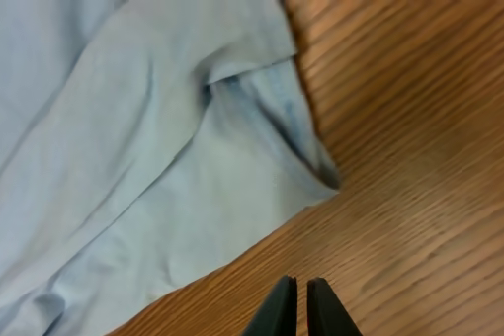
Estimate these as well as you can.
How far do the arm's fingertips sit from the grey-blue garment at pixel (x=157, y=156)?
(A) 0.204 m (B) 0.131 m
(B)

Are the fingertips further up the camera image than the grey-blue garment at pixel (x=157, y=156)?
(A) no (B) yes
(A)

